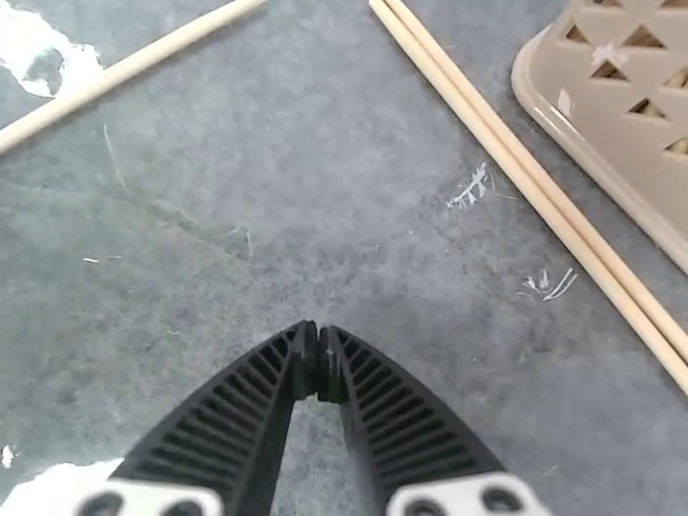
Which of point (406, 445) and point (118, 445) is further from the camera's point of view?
point (118, 445)

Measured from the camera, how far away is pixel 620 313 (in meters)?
0.166

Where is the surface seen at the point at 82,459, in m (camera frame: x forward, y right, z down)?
(0.146, -0.077, 0.062)

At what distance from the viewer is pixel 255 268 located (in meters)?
0.161

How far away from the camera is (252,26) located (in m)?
0.179

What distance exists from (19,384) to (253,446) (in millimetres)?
103

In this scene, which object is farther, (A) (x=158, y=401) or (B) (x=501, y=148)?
(B) (x=501, y=148)

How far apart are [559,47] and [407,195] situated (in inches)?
2.58

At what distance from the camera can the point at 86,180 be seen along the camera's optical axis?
16.4 centimetres

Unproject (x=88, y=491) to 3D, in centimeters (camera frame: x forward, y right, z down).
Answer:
(7.2, -3.7, 3.5)

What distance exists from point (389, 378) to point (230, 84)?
121mm

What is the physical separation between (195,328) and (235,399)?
0.062 m

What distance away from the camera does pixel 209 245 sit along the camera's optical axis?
16.2 cm

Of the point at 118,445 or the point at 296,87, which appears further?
the point at 296,87

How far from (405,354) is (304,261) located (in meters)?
0.045

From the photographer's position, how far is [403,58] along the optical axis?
0.593 feet

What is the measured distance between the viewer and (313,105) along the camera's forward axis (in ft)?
0.572

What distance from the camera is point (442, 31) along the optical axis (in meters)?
0.185

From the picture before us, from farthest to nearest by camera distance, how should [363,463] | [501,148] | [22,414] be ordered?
1. [501,148]
2. [22,414]
3. [363,463]

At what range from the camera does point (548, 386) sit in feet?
0.524

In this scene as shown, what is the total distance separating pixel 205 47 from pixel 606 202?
153mm

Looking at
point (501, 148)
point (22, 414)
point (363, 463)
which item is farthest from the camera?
point (501, 148)

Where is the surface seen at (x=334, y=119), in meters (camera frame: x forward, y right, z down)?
(0.174, -0.001, -0.047)
